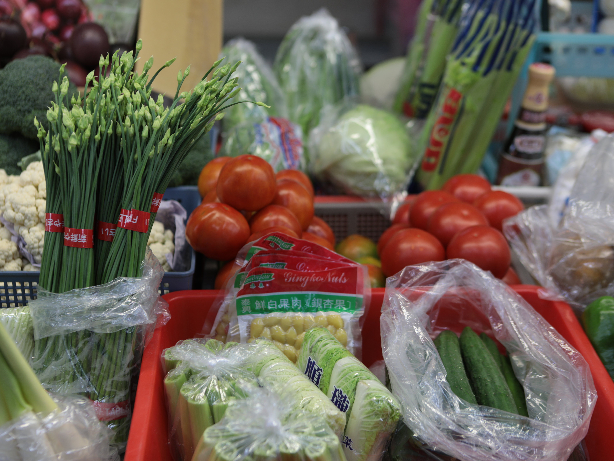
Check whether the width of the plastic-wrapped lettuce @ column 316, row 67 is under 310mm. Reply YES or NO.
YES
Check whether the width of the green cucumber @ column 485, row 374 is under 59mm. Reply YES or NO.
YES
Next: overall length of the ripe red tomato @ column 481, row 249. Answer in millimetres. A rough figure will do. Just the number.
74
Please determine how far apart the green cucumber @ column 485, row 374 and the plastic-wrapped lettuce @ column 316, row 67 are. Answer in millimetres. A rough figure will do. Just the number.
805
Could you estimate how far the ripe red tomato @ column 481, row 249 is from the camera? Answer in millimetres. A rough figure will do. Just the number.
834
